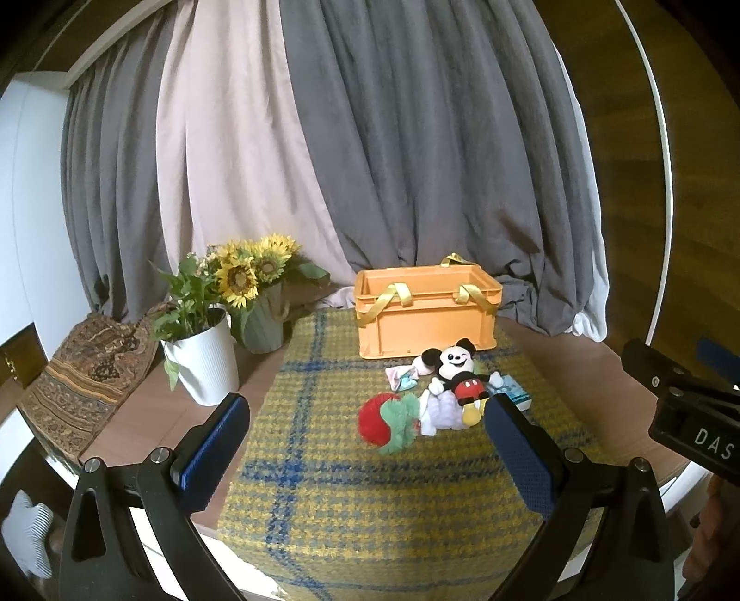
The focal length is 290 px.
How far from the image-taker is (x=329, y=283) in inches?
29.59

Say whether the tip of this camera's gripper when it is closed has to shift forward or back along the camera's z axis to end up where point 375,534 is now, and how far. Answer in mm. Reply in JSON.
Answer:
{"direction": "forward", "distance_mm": 111}

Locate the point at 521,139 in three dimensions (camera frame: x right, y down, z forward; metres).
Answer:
(0.350, -0.391, 0.479)

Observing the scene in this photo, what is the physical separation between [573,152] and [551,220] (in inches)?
6.84

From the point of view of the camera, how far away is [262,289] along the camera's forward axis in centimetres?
55.3

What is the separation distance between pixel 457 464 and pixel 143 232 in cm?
100.1

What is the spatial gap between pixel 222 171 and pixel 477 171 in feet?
2.10

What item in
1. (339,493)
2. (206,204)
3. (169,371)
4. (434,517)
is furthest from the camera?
(206,204)

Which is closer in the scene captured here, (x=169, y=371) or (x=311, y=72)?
(x=169, y=371)

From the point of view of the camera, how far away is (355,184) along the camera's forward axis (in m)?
0.61

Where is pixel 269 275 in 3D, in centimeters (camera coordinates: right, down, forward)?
(-18.7, -7.4, 53.0)

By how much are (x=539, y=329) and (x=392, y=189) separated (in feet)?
1.63

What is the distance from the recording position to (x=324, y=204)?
733 mm

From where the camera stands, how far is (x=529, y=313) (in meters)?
0.66

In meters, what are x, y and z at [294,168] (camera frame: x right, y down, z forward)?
(-0.185, -0.378, 0.654)

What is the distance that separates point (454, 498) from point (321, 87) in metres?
0.83

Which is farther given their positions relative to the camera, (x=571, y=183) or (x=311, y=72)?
(x=311, y=72)

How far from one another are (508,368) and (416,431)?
0.25 metres

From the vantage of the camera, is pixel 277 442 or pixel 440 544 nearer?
pixel 440 544

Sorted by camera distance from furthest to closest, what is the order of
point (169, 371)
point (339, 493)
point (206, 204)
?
point (206, 204)
point (169, 371)
point (339, 493)

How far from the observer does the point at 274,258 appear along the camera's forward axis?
55.1 centimetres

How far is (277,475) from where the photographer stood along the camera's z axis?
1.062 feet

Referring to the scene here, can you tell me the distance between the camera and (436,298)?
517 millimetres

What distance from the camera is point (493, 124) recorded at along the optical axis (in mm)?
482

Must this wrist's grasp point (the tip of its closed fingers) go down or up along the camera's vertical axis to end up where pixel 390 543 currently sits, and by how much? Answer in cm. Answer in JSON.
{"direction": "down", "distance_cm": 21.1}

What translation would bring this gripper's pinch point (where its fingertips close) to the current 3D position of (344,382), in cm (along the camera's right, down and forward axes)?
(-4.0, 9.2, 38.1)

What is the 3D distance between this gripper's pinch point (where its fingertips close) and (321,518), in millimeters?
249
